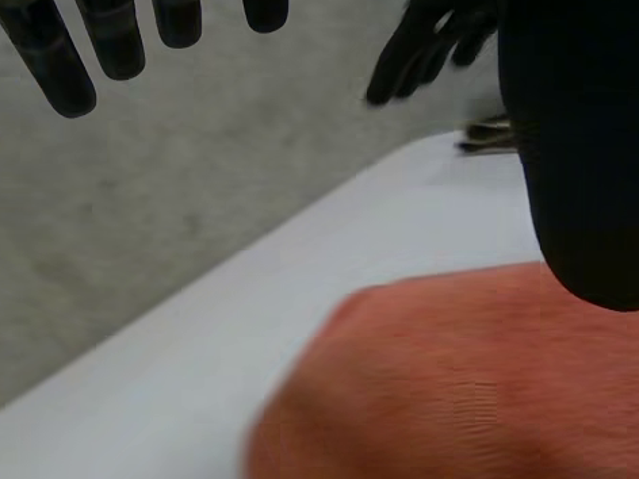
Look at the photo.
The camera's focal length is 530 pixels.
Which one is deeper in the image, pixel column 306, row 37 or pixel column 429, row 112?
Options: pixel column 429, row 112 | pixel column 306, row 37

pixel column 429, row 112

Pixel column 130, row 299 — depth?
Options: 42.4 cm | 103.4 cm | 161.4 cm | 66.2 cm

66.2 cm

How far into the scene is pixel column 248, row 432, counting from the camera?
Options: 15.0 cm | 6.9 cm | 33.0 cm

33.0 cm

